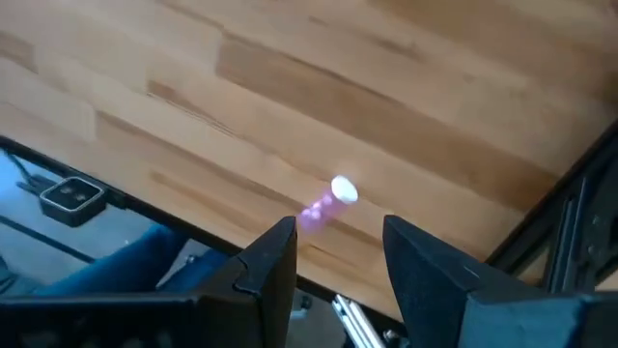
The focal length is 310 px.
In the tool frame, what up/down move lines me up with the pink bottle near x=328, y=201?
It's 8.1 centimeters down.
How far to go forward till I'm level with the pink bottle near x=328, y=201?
Something like 19.2 centimeters.
